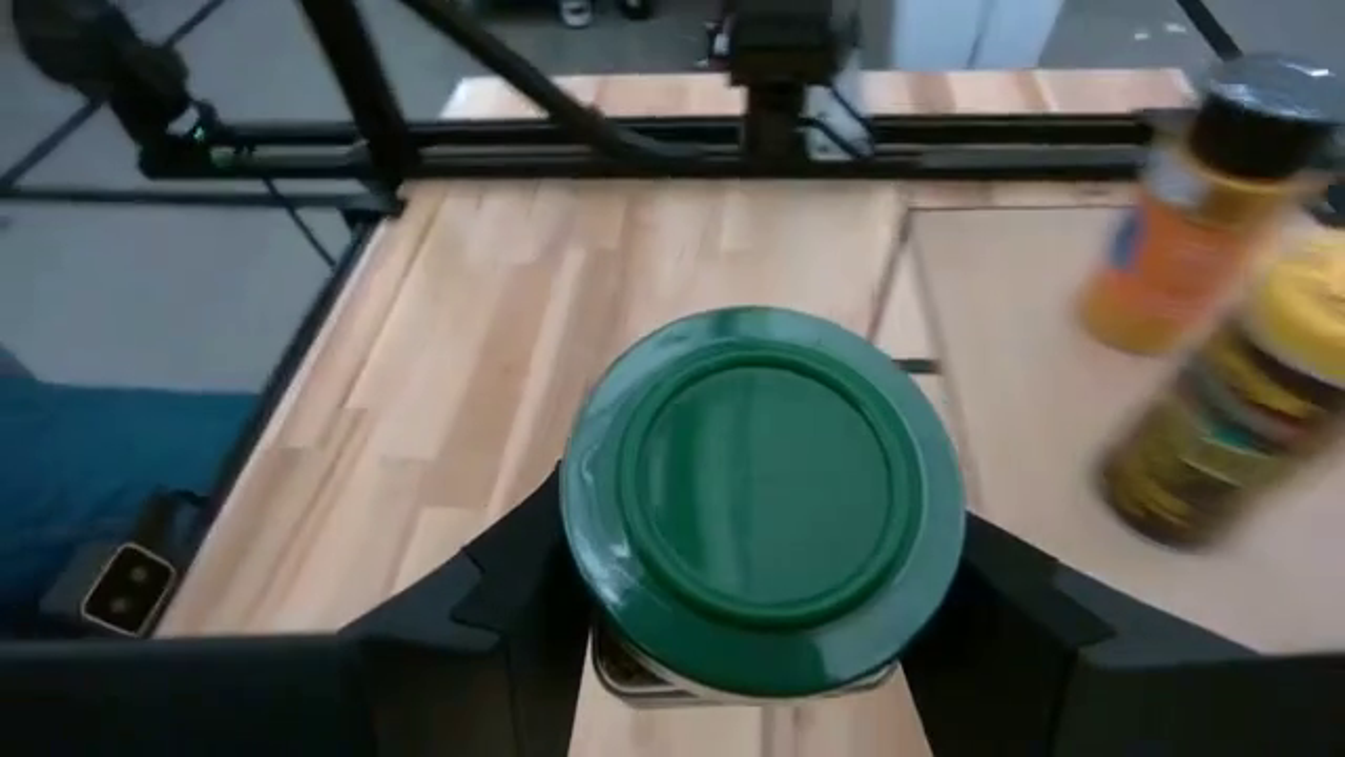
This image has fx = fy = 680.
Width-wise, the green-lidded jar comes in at 4.3 cm.
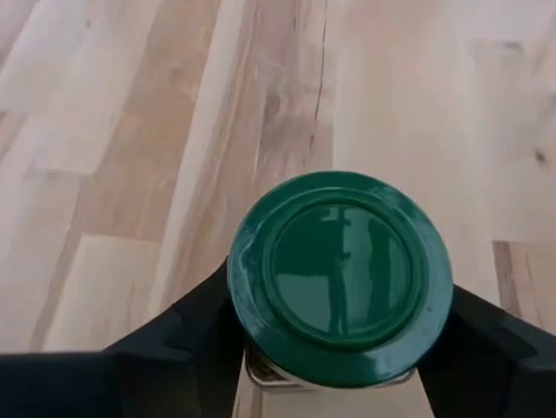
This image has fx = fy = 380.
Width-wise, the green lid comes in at 4.4 cm.
